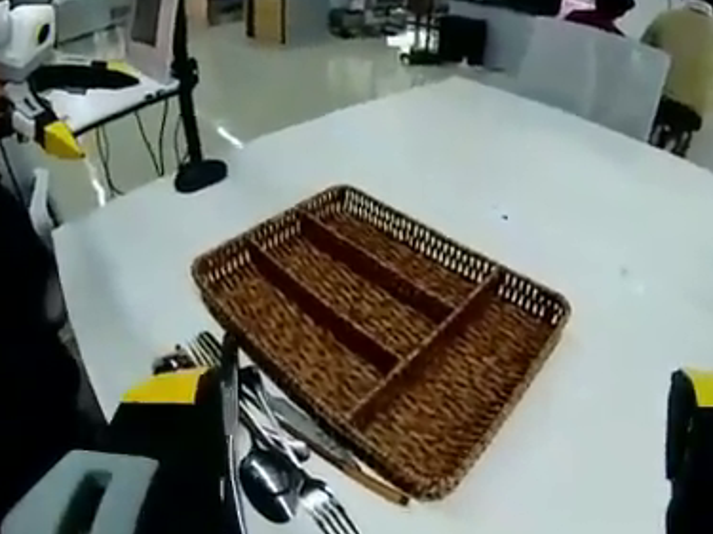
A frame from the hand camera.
Less than 0.6 m from the camera: is that where the wicker tray at (379, 324) is?
[A] Yes [B] No
=> A
How far from the camera would you say the spot at (643, 111) is?
[A] 1.709 m [B] 0.816 m
=> B
Need depth of the spot at (664, 116) from the camera.
[A] 1.599 m [B] 6.878 m [C] 3.316 m
=> A
